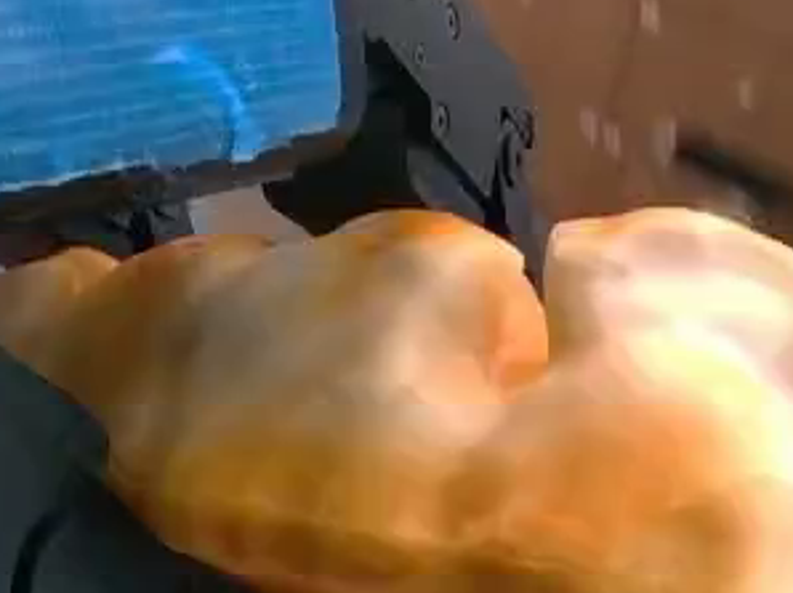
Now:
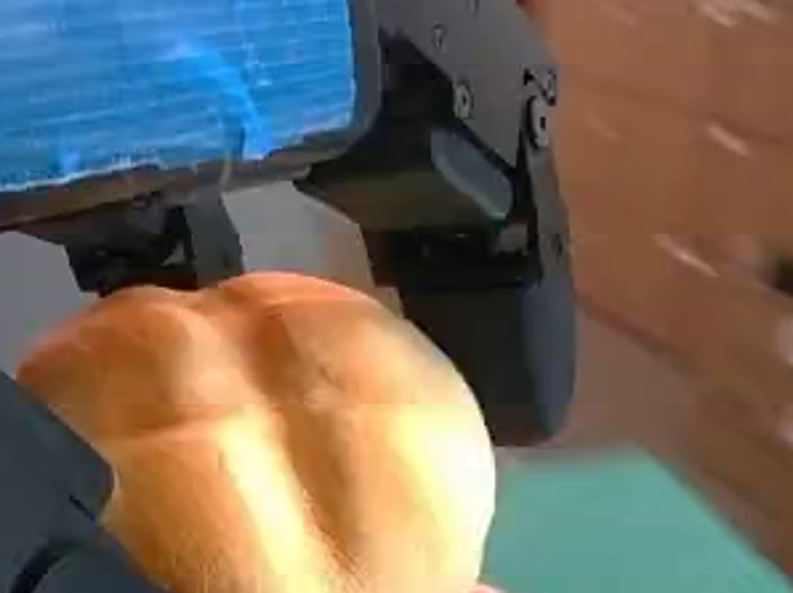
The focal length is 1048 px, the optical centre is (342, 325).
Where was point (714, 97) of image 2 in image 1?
out of view
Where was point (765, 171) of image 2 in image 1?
[689, 51]
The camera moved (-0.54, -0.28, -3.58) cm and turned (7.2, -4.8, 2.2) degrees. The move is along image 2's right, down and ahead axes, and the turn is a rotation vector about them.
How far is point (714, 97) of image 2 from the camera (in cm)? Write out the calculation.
Same point in image 1: out of view, so can't triangulate
Estimated depth ≈ 202.4 cm
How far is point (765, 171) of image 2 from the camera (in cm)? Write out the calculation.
Same point in image 1: (689, 51)
Lens distortion: small
With the camera's turn undone = (689, 51) rotated by (-7.2, 4.8, -2.2) degrees = (771, 167)
Disparity in x = 771 - 765 = 6 px, too small to triangulate
Estimated depth ≈ 193.7 cm
